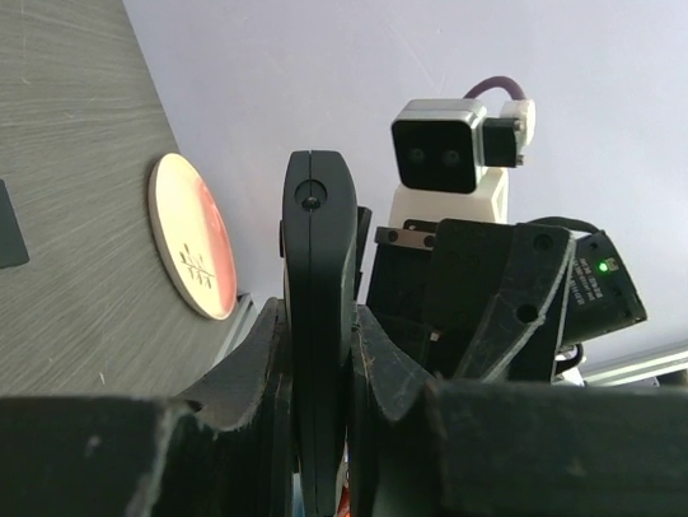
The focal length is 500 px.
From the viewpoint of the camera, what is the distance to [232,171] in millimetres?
711

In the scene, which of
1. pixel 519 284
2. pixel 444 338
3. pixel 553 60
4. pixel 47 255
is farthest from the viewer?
pixel 553 60

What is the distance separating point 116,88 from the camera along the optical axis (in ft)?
1.714

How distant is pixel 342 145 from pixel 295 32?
0.532 ft

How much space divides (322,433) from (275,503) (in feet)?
0.141

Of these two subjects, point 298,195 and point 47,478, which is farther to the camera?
point 298,195

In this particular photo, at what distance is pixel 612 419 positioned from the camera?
0.034 m

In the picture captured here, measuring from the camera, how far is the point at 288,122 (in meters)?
0.693

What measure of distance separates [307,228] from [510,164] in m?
0.179

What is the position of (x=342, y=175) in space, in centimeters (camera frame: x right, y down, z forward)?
(0.0, -1.6, 9.4)

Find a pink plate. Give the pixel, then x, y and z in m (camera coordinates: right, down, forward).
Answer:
[193,255], at (-0.177, -0.004, 0.585)

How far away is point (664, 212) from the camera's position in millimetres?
749

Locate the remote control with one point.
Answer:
(316, 261)

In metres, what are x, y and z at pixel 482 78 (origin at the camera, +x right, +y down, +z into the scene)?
(0.190, -0.247, 0.683)

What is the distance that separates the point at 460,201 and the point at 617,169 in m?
0.593

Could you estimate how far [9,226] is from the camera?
0.305 m

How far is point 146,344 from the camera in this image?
0.438 meters

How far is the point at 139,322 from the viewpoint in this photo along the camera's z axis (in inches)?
17.17

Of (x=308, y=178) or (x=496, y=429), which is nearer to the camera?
(x=496, y=429)
